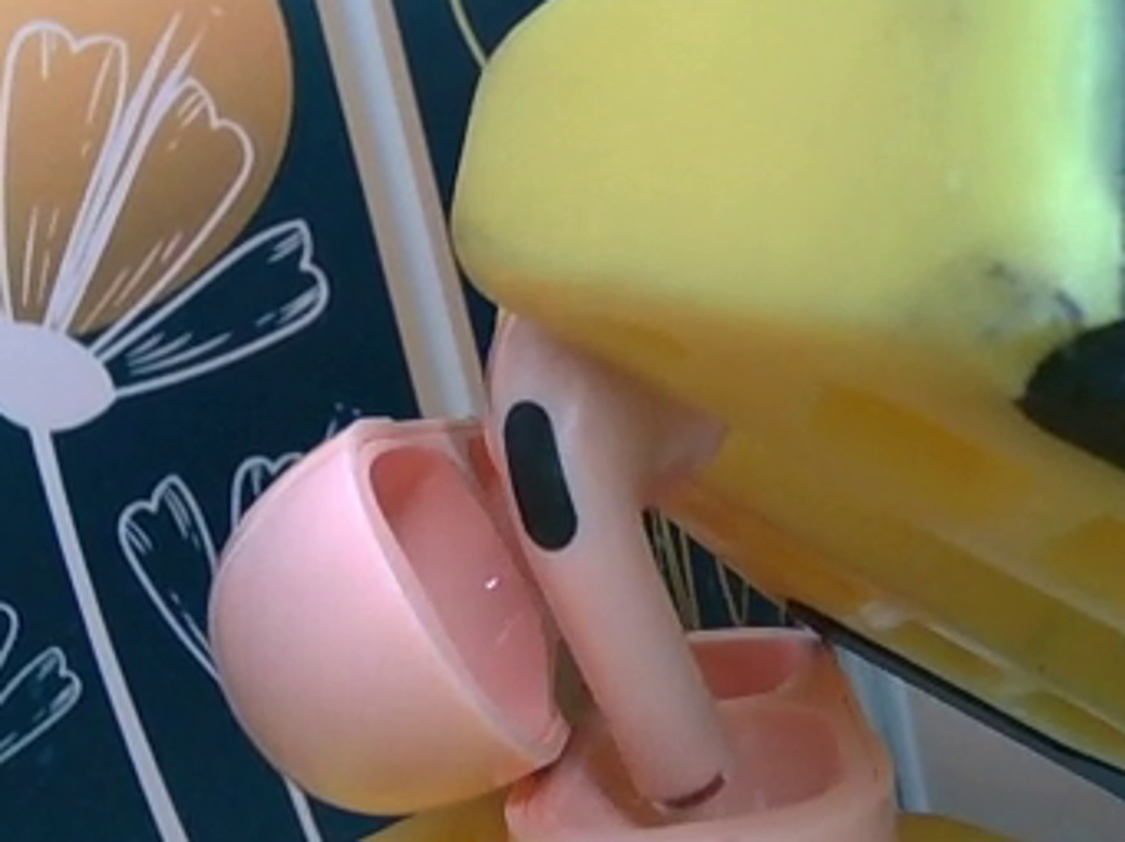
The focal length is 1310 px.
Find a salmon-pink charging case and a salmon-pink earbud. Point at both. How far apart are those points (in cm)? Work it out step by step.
Salmon-pink charging case: pixel (384, 658), depth ≈ 7.0 cm
Salmon-pink earbud: pixel (592, 444), depth ≈ 7.0 cm
Gap in the image plane ≈ 1.6 cm
Depth gap = 7.0 − 7.0 = 0.0 cm
Straight-line distance = √(gap in the image plane² + depth gap²) = √(1.6² + 0.0²) = 1.6 cm
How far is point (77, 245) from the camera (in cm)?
52.3
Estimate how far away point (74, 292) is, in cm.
52.1
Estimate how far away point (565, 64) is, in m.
0.067
